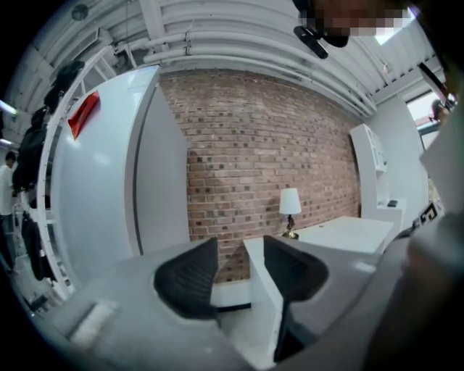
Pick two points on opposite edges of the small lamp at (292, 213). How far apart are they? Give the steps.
Real size ≈ 12.1 cm
Edges: (280, 213), (299, 213)
Apparent size = 299 - 280 = 19 px
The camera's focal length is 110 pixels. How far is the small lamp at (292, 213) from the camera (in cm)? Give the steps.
Distance from the camera = focal length × real size / apparent size = 110 × 12.1 / 19 = 70.1 cm
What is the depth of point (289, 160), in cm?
90.7
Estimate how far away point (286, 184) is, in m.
0.88
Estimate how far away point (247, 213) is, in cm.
79.8
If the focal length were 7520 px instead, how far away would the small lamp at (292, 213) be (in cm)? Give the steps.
Distance from the camera = focal length × real size / apparent size = 7520 × 12.1 / 19 = 4789.1 cm
